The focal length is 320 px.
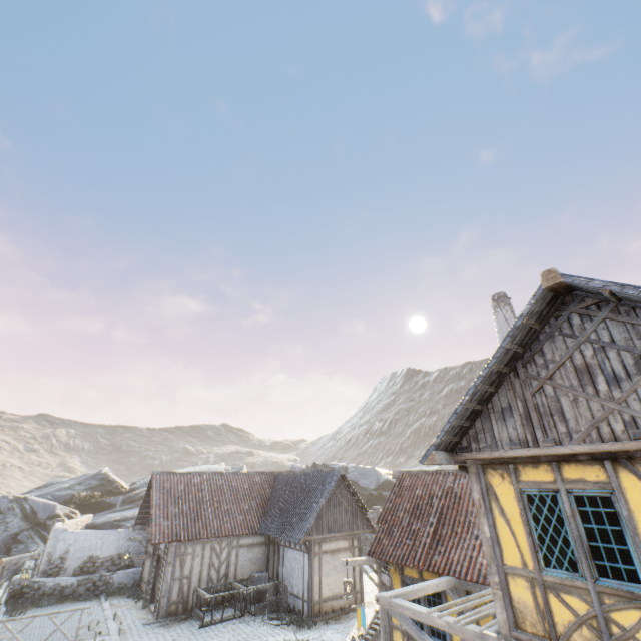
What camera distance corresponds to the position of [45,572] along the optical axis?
1725cm

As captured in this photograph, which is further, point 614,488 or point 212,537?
point 212,537

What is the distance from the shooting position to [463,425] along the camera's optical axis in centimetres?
698

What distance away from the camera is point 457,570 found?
31.1 feet

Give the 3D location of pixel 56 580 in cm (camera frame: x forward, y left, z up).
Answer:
(1702, 1401, -1380)

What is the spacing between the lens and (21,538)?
74.9 ft

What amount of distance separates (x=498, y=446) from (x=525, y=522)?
4.42ft

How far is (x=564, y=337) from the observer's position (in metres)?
6.03

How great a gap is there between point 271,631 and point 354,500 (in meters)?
6.34

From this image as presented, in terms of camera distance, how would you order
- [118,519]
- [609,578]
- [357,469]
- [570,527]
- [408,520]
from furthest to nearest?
1. [357,469]
2. [118,519]
3. [408,520]
4. [570,527]
5. [609,578]

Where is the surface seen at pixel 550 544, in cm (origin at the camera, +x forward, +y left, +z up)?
(565, -405, -395)

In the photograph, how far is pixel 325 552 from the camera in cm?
1520

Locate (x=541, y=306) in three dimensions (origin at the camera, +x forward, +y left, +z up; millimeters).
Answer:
(6133, -4226, 259)

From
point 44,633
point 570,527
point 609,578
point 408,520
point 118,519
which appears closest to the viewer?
point 609,578

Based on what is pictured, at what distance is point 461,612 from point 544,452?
6.73 m

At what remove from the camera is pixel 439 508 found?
11.6 metres

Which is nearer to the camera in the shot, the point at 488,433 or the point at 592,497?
the point at 592,497

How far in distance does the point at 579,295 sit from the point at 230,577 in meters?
19.3

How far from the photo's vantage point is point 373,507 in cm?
2897

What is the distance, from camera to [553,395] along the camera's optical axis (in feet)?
19.5

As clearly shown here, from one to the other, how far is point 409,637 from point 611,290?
1215 centimetres

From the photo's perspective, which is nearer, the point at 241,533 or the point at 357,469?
the point at 241,533

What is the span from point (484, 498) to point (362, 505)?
12.0m
